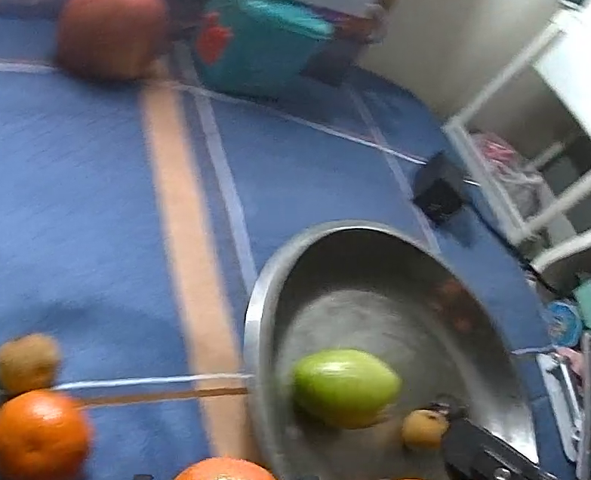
Quick check: how far is the spot at pixel (402, 25) from the spot at pixel (52, 69) (cm)? Digits only.
43.8
i need the depth for the spot at pixel (406, 225)
(in cm) Digits only.
38.9
How far does the camera sit from the spot at pixel (402, 25) (cm)? Digits only.
55.1
Could you work out the distance between the spot at pixel (536, 78) and the spot at pixel (406, 225) (cm)? Digits only.
51.9
Estimate, in the real 3D scene, the distance from the spot at pixel (21, 448) to the spot at pixel (355, 449). (in cm) Digits only.
17.0
Which is the closer of the two, the spot at pixel (21, 448) or the spot at pixel (355, 449)?
spot at pixel (21, 448)
What distance is the spot at pixel (536, 78) from the camera at (cm)? Digits only.
68.7
distance camera the spot at pixel (518, 176)
(in cm) Digits only.
62.8
